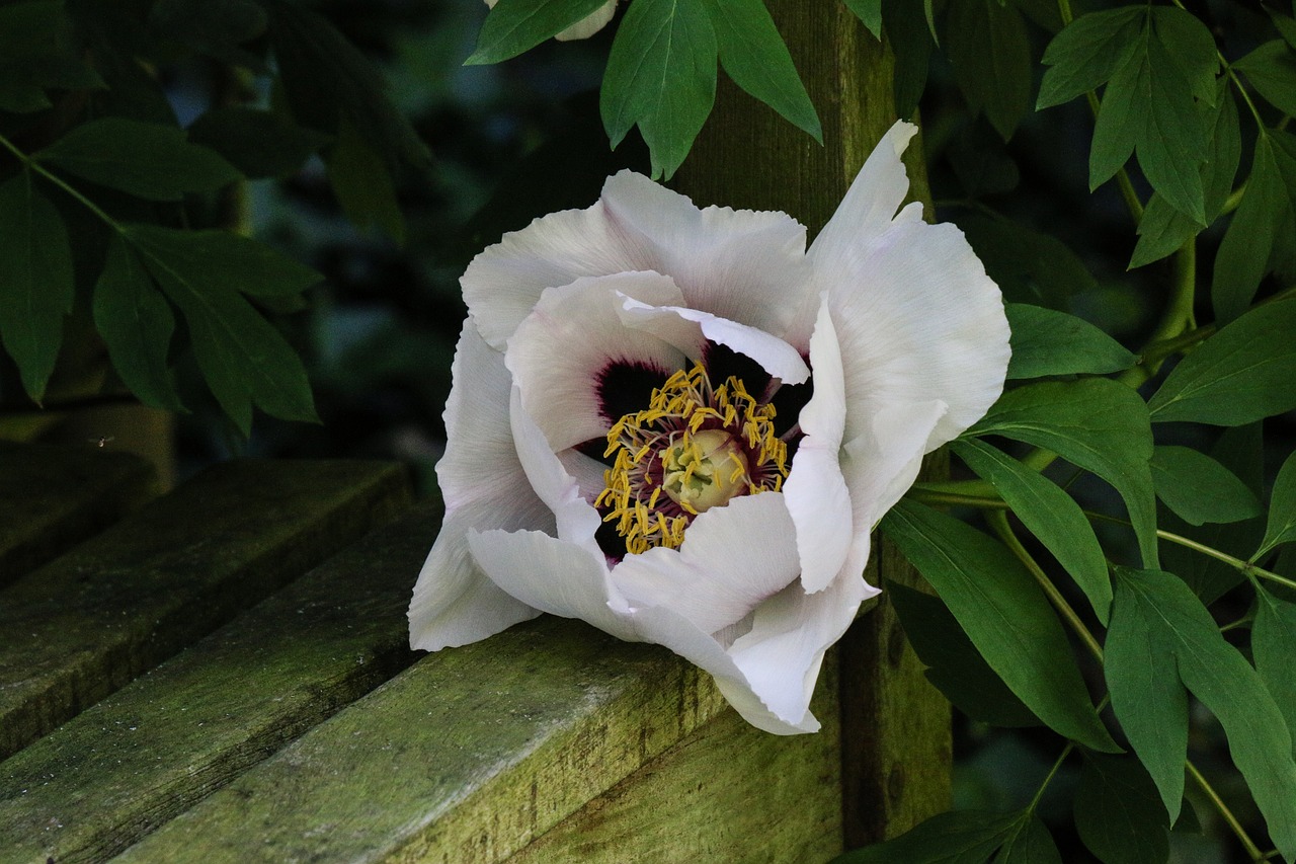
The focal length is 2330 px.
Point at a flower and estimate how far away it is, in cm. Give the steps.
Location: (700, 424)
Opposite edges: (410, 606), (970, 253)
Size in the image = sqrt((970 - 410)^2 + (606 - 253)^2) = 662 px
Real size: about 15.9 cm
Distance from the camera = focal length * real size / size in the image = 2330 * 15.9 / 662 = 56.0 cm
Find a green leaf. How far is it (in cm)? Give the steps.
Location: (1000, 617)
Opposite edges: (907, 502), (1110, 752)
Size in the image = sqrt((1110 - 907)^2 + (752 - 502)^2) = 322 px
Real size: about 7.7 cm
Distance from the camera = focal length * real size / size in the image = 2330 * 7.7 / 322 = 55.7 cm
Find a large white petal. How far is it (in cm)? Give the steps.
Location: (475, 504)
Opposite edges: (459, 642), (470, 320)
Size in the image = sqrt((470 - 459)^2 + (642 - 320)^2) = 322 px
Real size: about 8.0 cm
Distance from the camera = focal length * real size / size in the image = 2330 * 8.0 / 322 = 57.9 cm
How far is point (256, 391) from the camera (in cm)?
68.6
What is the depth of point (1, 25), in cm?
67.6
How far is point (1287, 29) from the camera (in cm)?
60.6
